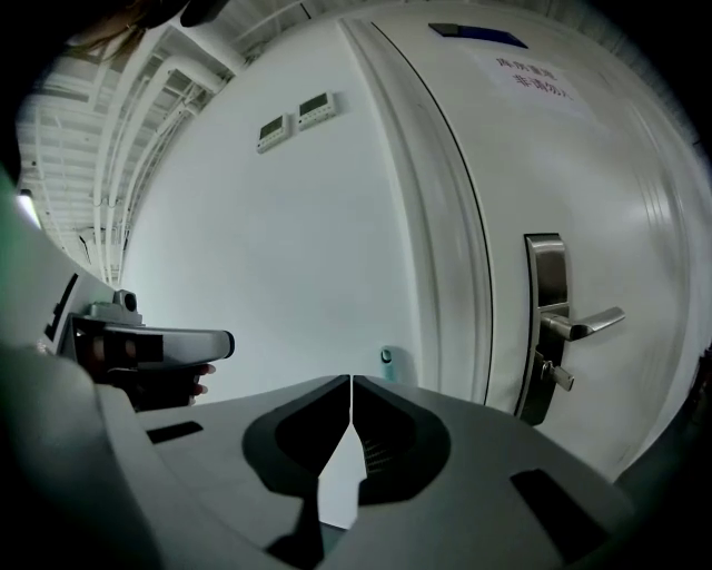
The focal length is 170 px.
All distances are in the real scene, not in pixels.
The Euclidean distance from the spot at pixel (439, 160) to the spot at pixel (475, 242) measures 5 inches.
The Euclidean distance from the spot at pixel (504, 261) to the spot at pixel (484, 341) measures 5 inches.
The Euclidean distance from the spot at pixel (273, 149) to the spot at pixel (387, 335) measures 18 inches.
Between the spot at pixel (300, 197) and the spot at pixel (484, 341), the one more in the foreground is the spot at pixel (484, 341).
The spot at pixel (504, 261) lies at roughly 7 inches from the camera.
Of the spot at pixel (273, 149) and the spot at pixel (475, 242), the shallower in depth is the spot at pixel (475, 242).
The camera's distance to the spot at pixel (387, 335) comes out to 10 inches.
